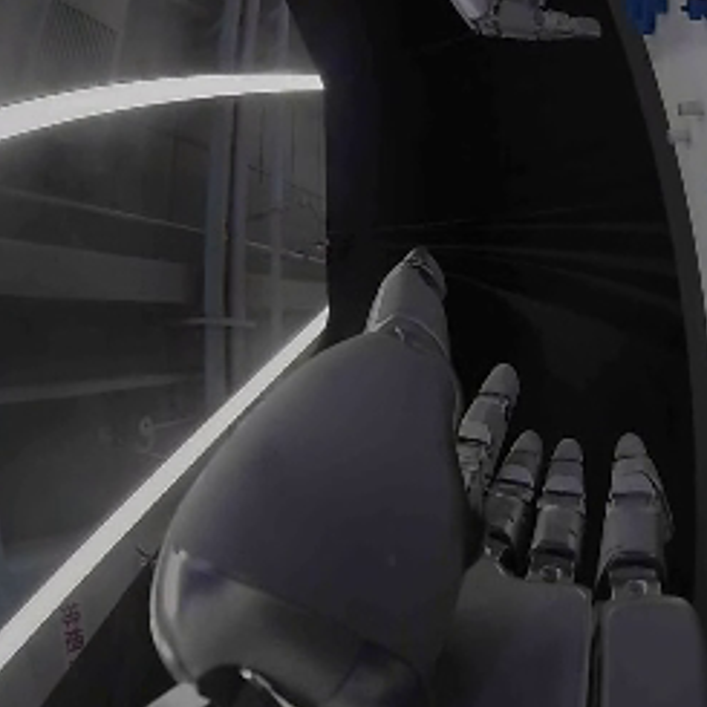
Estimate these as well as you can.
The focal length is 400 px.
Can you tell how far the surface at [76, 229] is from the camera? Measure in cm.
180

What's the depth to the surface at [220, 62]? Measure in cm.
245

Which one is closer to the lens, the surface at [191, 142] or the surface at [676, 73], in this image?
surface at [676, 73]

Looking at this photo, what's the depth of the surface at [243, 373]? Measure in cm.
243

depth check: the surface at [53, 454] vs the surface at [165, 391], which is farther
surface at [165, 391]

